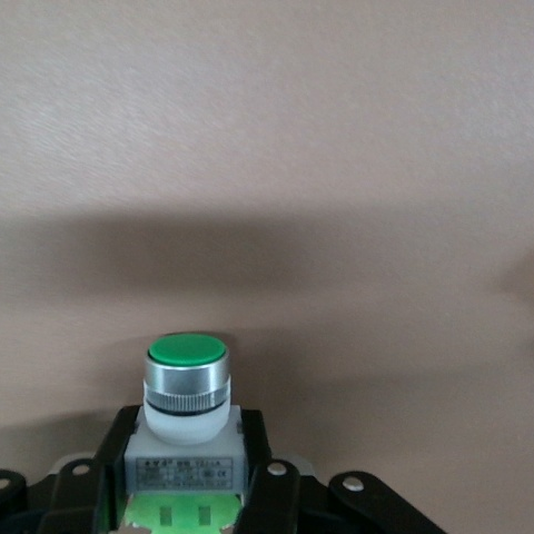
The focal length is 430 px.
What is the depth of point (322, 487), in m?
0.12
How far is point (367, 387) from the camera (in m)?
0.17
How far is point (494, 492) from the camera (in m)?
0.18
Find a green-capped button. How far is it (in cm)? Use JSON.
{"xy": [179, 349], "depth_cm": 13.6}
